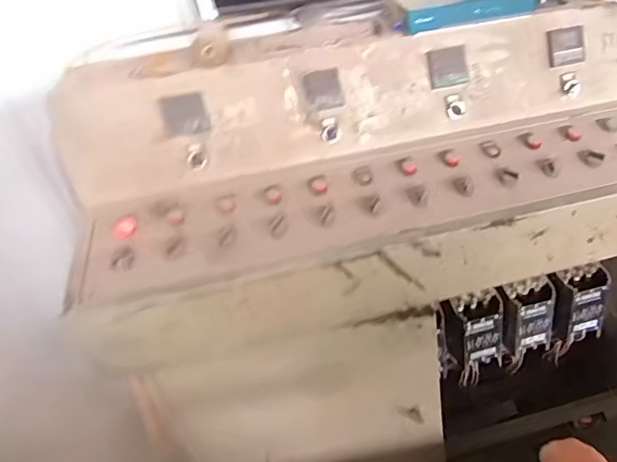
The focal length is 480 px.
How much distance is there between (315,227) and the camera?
826 millimetres

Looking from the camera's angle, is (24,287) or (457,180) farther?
(24,287)

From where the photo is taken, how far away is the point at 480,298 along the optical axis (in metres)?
1.15

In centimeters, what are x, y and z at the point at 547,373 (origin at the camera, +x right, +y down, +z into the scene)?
(69.9, 42.1, 132.8)

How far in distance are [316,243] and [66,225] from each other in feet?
2.71

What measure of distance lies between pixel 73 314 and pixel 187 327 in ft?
0.54

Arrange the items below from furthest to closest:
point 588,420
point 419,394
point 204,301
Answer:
point 588,420 → point 419,394 → point 204,301

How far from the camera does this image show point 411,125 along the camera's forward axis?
0.94m

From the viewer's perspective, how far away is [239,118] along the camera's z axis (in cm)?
93.8

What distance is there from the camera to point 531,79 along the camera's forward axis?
2.957ft

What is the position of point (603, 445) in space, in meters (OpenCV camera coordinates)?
(1.010, 0.741, 1.522)

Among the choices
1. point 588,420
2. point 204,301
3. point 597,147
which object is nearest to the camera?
point 204,301

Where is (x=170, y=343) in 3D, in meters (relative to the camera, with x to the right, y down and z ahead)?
(-0.213, 0.178, 0.828)

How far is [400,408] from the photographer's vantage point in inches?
45.20

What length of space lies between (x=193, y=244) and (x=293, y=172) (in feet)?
0.72

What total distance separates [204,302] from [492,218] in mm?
492

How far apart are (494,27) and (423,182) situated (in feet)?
1.10

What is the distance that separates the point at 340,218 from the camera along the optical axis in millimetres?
829

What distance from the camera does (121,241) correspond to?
2.900 ft

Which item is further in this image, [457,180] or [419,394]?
[419,394]

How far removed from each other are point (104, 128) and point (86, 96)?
6.9cm

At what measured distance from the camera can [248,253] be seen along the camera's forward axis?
2.697ft

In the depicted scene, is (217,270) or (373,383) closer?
(217,270)
